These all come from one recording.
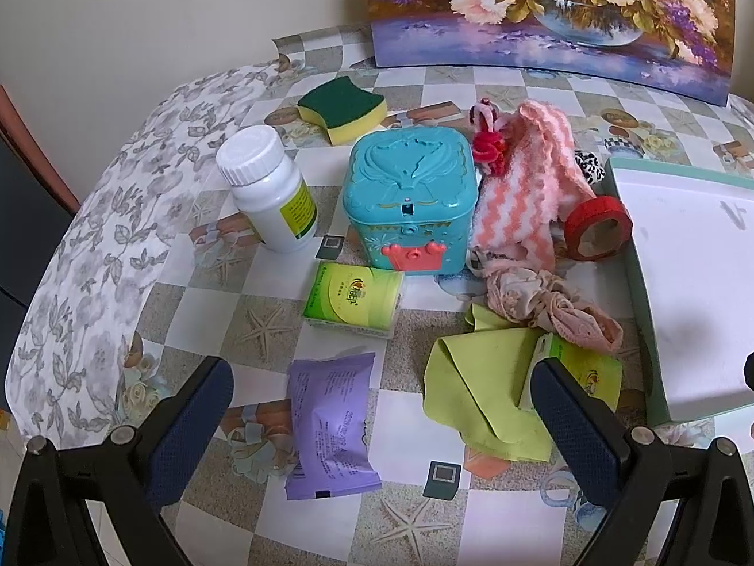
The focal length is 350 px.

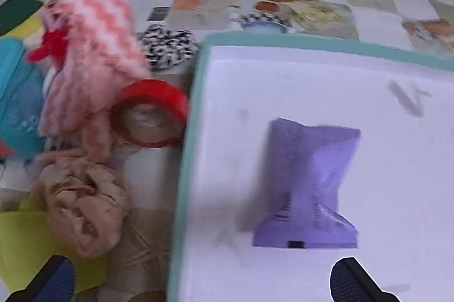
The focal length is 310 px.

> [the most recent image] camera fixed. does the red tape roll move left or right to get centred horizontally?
Right.
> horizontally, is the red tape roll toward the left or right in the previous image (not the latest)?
Right.
